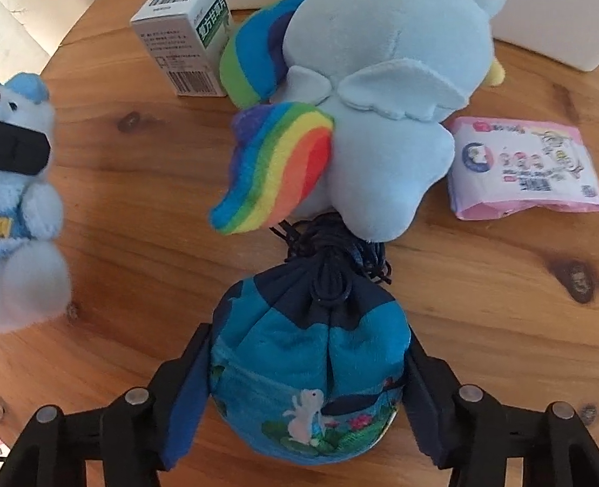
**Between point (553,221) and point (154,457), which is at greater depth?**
point (553,221)

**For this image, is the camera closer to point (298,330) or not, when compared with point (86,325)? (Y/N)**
Y

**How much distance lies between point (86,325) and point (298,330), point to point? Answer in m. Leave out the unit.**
0.133

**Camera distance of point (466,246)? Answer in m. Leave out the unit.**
0.138

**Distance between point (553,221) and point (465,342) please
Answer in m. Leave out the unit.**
0.078

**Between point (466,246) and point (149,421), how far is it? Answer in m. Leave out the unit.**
0.139

